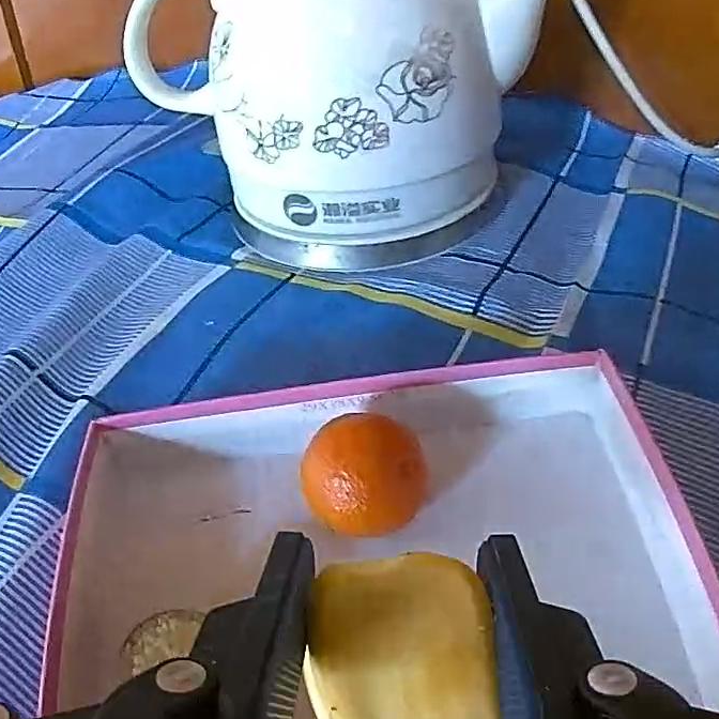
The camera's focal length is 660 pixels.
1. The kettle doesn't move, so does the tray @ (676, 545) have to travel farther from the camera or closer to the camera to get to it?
Farther
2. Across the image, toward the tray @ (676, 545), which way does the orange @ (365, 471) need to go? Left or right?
Right
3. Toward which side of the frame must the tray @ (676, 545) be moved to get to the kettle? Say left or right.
Left
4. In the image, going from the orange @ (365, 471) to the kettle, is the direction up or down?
Up
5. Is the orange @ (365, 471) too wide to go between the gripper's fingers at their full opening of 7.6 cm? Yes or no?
No
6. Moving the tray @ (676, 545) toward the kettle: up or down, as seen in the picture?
Up
